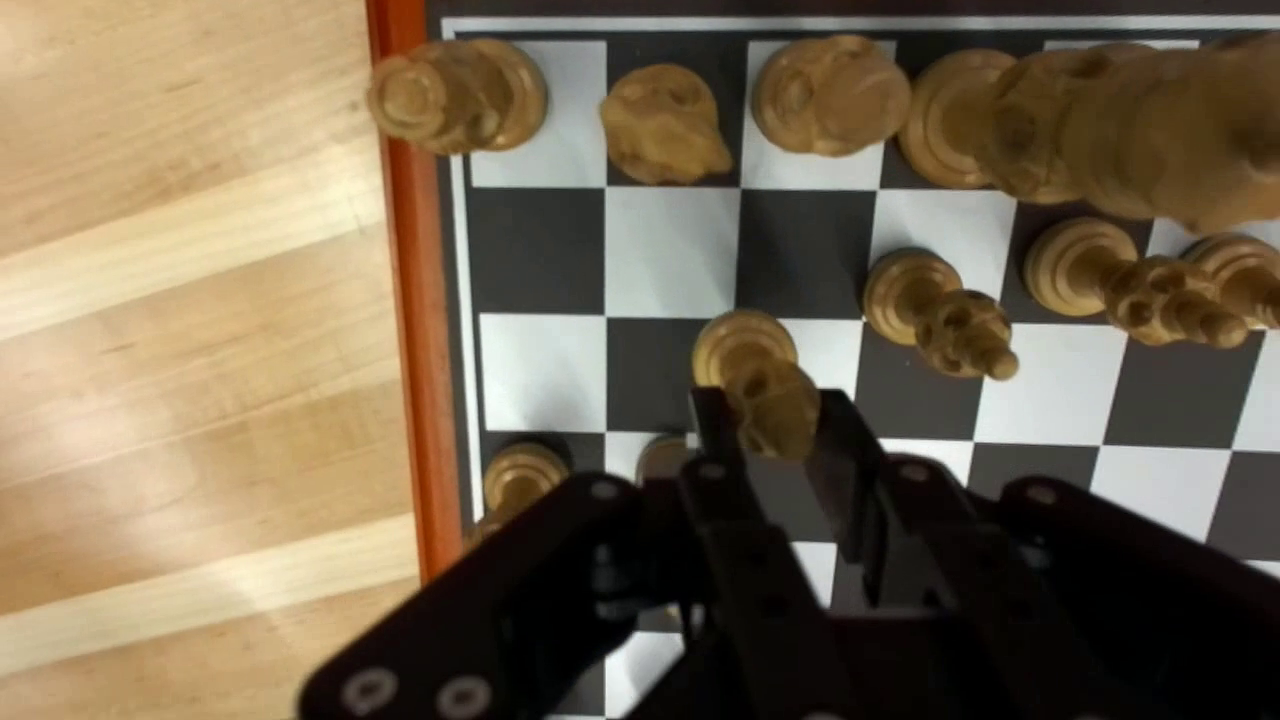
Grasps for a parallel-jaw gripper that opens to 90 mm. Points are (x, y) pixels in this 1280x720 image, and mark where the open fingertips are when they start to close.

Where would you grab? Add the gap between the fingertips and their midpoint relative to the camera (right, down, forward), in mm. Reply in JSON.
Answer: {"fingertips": [[889, 383], [1010, 254]], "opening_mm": 43, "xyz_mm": [77, -10, 186]}

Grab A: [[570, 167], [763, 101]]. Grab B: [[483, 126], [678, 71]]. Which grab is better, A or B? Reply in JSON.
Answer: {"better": "A", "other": "slips"}

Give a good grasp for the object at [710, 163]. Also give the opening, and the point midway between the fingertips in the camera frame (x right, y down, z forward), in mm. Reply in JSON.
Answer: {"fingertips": [[651, 214], [682, 54]], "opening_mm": 33, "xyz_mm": [5, -48, 155]}

